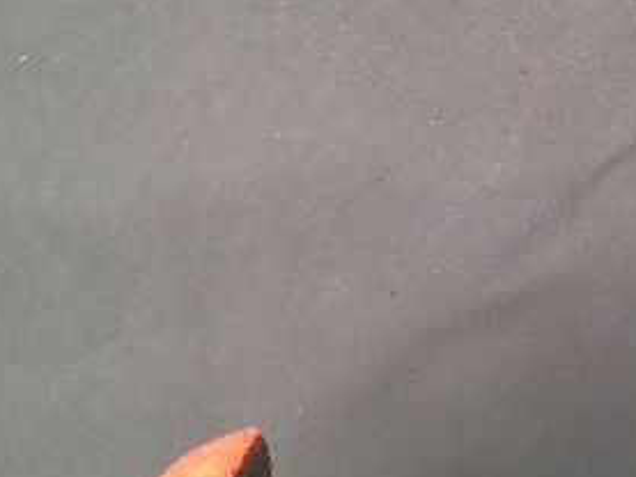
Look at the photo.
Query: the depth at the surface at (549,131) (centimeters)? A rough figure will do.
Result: 18
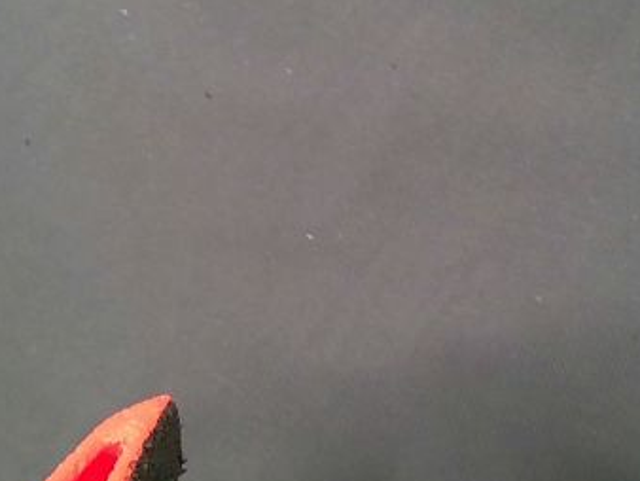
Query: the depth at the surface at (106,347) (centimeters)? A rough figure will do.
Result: 19
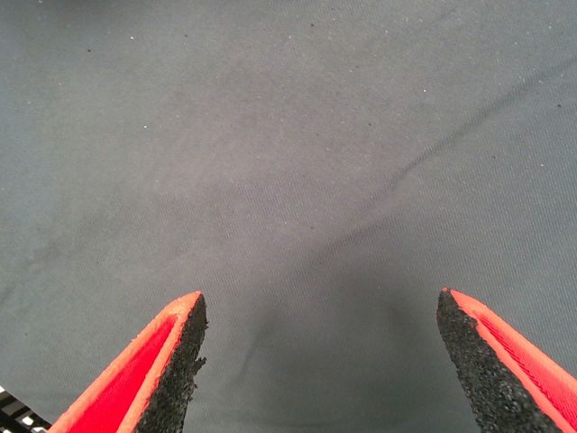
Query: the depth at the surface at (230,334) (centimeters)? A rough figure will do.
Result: 17
